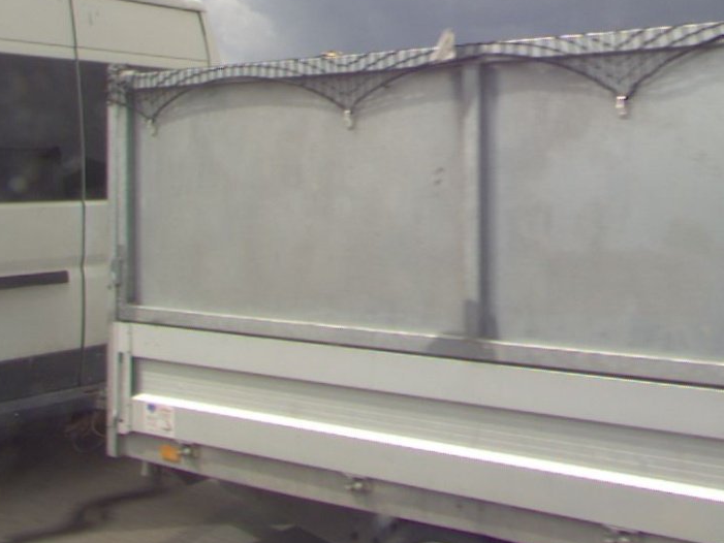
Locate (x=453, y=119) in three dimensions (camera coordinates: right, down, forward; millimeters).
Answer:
(247, -389, 2684)

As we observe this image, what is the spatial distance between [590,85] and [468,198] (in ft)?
1.50

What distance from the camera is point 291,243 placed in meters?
3.11

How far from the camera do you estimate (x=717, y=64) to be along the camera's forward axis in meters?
2.20

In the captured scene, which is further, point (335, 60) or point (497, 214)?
point (335, 60)

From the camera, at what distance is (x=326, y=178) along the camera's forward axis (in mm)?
3027

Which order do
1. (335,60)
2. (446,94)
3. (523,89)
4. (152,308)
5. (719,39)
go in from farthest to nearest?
1. (152,308)
2. (335,60)
3. (446,94)
4. (523,89)
5. (719,39)

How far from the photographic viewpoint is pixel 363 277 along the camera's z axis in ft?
9.69

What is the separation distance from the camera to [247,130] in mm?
3173

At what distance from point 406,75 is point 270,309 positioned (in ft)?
2.81

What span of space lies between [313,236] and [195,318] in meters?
2.13

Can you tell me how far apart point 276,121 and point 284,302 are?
1.72 feet

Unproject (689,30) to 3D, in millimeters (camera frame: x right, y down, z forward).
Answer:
(765, -539, 2252)

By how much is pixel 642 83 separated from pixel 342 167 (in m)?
0.97

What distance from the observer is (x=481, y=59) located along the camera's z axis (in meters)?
2.59

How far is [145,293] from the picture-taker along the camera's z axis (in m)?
4.88

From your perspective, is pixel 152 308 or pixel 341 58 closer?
pixel 341 58

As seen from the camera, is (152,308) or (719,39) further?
(152,308)

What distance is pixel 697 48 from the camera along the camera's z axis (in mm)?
2178

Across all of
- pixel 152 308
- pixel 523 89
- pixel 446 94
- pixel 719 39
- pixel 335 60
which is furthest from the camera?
pixel 152 308

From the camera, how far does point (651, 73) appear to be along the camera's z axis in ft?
7.47

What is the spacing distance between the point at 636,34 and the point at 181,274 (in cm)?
312

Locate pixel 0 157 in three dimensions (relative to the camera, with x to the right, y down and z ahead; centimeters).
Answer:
(-139, -45, 427)
